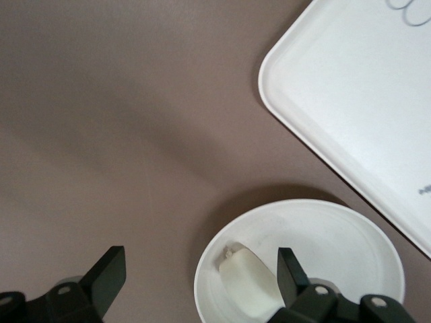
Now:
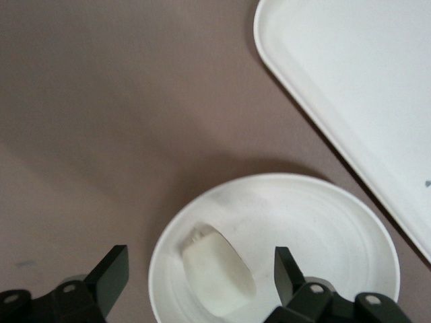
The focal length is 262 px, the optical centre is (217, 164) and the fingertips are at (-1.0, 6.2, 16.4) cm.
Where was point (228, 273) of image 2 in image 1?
[258, 281]
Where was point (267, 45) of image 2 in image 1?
[270, 94]
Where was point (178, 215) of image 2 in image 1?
[214, 237]
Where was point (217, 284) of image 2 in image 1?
[250, 291]
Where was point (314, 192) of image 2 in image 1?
[323, 208]
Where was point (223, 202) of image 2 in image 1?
[248, 224]
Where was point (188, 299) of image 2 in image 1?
[226, 305]
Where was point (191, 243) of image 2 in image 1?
[225, 258]
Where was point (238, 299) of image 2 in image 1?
[268, 302]
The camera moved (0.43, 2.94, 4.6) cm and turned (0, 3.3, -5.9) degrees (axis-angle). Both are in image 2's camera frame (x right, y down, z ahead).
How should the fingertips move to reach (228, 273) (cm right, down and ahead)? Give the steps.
Same point in image 1: (258, 281)
Lens distortion: small
Corrected for the turn = (258, 281) rotated by (0, -3.3, 5.9) degrees = (231, 283)
Shift in y = 283 − 273 = 10 px
Pixels from centre = 283 − 164 = 119 px
Depth = (focal length × move down − pixels from centre × move ahead) / shift = (262 × 2.94 − 119 × 4.6) / 10 = (770.28 − 547.4) / 10 = 222.88 / 10 = 22.3 cm
Right of the camera = (x − centre x) × depth / focal length = (228 − 217) × 22.3 / 262 = 0.9 cm
Down from the camera = (y − centre y) × depth / focal length = (273 − 164) × 22.3 / 262 = 9.3 cm
Offset = (right, down, depth) − fingertips = (0.9, 9.3, 22.3) − (-1.0, 6.2, 16.4) = (1.9, 3.1, 5.9) cm
Between the fingers? no
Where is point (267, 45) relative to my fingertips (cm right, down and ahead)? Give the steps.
Same point in image 1: (270, 94)
Lens distortion: small
Corrected for the turn = (270, 94) rotated by (0, -3.3, 5.9) degrees = (261, 100)
Shift in y = 100 − 45 = 55 px
Pixels from centre = 100 − 164 = -64 px
Depth = (focal length × move down − pixels from centre × move ahead) / shift = (262 × 2.94 − (-64) × 4.6) / 55 = (770.28 − (-294.4)) / 55 = 1064.68 / 55 = 19.4 cm
Right of the camera = (x − centre x) × depth / focal length = (267 − 217) × 19.4 / 262 = 3.7 cm
Down from the camera = (y − centre y) × depth / focal length = (45 − 164) × 19.4 / 262 = -8.8 cm
Offset = (right, down, depth) − fingertips = (3.7, -8.8, 19.4) − (-1.0, 6.2, 16.4) = (4.7, -15.0, 3.0) cm
Between the fingers? no
